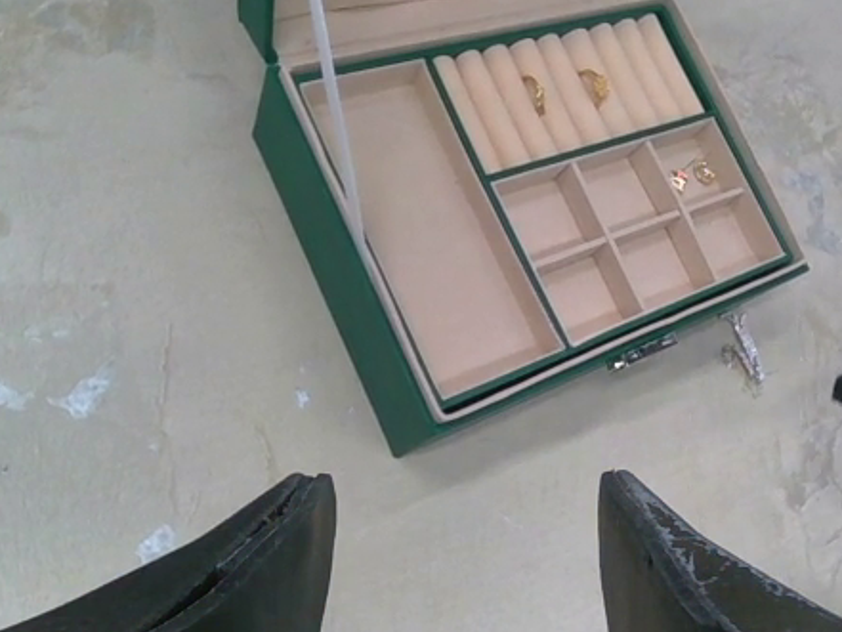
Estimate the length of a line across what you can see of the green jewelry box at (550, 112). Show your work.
Actual size ≈ 23.6 cm
Endpoints: (273, 182), (710, 72)
Apparent size = √((710 − 273)² + (182 − 72)²) = 451 px
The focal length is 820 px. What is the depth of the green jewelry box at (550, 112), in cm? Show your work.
Distance = focal length × actual size ÷ apparent size = 820 × 23.6 ÷ 451 = 42.9 cm
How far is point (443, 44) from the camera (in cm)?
37.7
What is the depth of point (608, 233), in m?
0.39
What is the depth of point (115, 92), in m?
0.37
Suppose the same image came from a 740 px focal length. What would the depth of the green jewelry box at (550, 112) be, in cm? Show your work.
Distance = focal length × actual size ÷ apparent size = 740 × 23.6 ÷ 451 = 38.7 cm
